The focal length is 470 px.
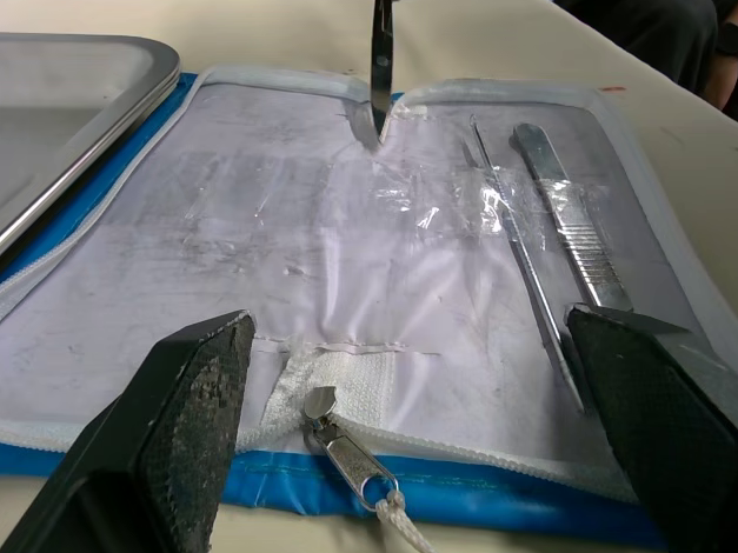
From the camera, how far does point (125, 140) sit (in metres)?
0.17

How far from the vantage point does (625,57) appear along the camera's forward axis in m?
0.24

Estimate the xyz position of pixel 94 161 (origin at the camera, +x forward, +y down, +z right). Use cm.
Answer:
(15.6, -3.9, -9.4)

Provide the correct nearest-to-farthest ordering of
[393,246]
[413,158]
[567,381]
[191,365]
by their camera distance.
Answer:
[191,365]
[567,381]
[393,246]
[413,158]

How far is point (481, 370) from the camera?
0.322ft

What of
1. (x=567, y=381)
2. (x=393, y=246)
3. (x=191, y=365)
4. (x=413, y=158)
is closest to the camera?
(x=191, y=365)

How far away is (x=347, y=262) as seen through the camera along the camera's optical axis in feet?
0.40

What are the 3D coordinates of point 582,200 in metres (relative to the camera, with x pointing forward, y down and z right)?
(0.142, -0.023, 0.066)

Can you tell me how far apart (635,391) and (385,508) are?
46 mm

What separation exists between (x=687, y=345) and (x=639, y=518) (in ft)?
0.10

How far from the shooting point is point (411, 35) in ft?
0.90

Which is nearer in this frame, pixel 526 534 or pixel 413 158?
pixel 526 534

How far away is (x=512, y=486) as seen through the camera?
8.2 cm

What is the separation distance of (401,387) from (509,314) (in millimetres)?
33

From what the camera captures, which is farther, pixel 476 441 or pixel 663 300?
pixel 663 300

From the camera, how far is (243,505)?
0.273ft

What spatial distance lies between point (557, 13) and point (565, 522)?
12.83 inches

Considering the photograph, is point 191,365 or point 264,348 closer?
point 191,365

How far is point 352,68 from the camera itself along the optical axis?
9.27 inches

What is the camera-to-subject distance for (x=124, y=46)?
8.14 inches

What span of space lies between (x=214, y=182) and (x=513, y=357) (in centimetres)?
10.3

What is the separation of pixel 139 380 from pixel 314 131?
0.12 metres

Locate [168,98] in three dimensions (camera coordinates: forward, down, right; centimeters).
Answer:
(19.3, -7.6, -8.5)
